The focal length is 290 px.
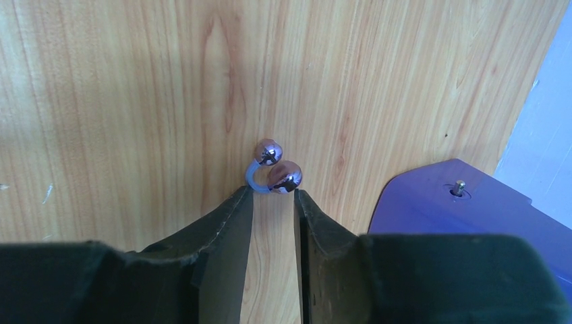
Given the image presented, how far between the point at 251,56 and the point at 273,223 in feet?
0.311

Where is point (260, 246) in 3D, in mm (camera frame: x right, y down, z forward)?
(-13, 51, 174)

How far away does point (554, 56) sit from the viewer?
288mm

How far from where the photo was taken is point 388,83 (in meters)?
0.180

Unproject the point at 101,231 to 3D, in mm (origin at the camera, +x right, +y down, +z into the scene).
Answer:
(-75, 30, 119)

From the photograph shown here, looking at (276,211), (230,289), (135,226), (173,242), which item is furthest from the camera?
(276,211)

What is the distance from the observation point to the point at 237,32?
0.389ft

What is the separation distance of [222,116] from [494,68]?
9.60 inches

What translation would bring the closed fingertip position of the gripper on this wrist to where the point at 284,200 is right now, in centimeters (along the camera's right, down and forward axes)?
(0.7, 0.6, 2.1)

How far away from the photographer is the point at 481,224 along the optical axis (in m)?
0.181

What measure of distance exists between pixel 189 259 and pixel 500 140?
0.364 m

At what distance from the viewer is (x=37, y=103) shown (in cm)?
9.2

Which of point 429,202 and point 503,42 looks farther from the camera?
point 503,42

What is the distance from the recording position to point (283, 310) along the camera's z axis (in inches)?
8.36

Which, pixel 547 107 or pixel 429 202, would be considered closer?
pixel 429 202

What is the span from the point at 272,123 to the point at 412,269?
119mm

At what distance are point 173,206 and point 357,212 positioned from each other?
5.35 inches

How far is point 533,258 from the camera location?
3.4cm

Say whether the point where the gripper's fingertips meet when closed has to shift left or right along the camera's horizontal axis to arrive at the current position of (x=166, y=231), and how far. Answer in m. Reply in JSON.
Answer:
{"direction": "left", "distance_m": 0.049}

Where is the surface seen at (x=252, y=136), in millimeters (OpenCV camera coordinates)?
(-15, -11, 141)

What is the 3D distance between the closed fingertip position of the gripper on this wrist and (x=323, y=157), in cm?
4.3

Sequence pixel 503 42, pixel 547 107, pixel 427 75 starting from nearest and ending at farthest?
pixel 427 75 → pixel 503 42 → pixel 547 107

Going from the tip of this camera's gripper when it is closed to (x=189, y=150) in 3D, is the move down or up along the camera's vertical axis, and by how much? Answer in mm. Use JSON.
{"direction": "up", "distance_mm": 22}

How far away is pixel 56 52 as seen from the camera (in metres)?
0.090

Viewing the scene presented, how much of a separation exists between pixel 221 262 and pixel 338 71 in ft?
0.376

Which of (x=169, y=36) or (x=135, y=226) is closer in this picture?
(x=169, y=36)

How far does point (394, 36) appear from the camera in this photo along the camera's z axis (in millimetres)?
167
